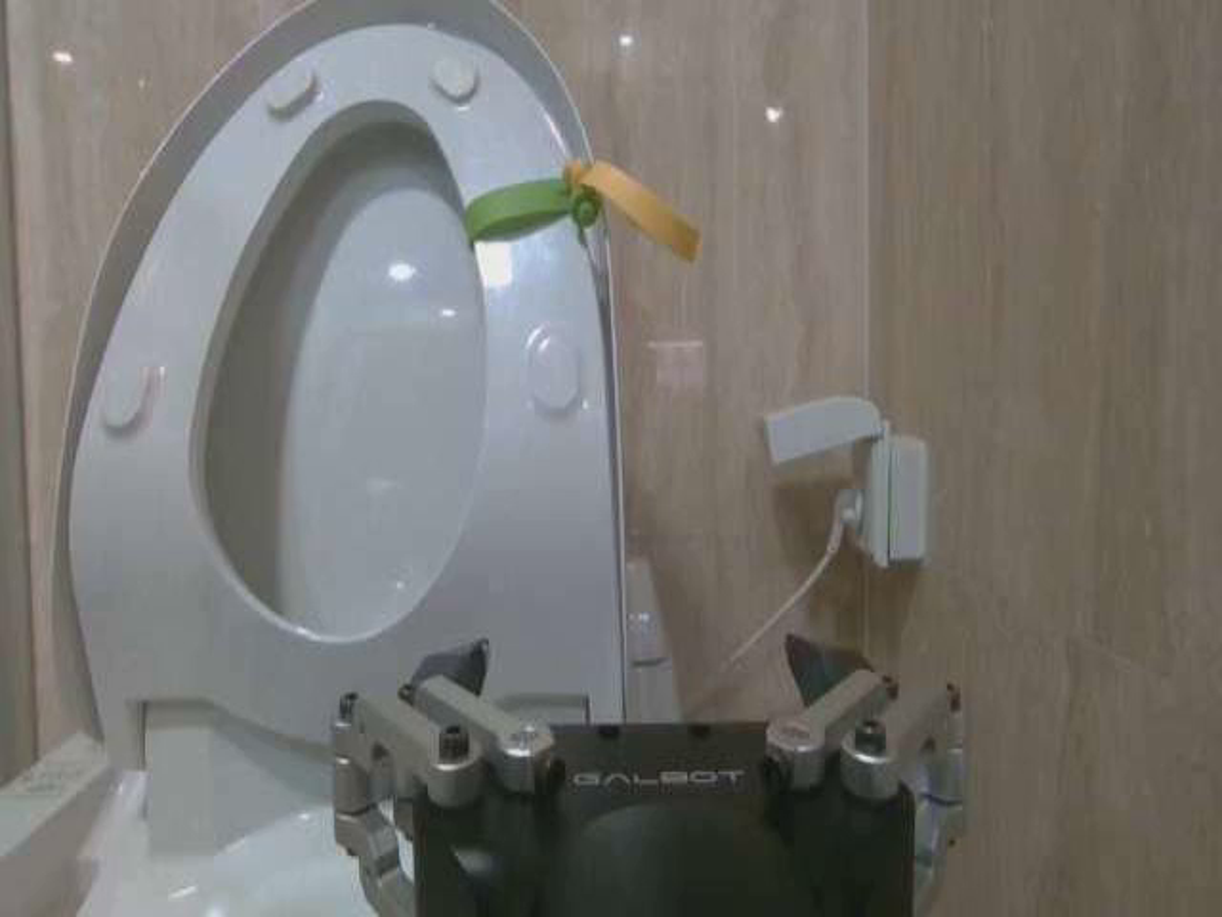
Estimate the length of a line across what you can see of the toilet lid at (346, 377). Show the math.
Actual size ≈ 37.4 cm
Endpoints: (75, 389), (609, 367)
Apparent size = √((609 - 75)² + (389 - 367)²) = 534 px
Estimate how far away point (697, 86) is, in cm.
76.6
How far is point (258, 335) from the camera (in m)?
0.47
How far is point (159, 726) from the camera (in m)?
0.45
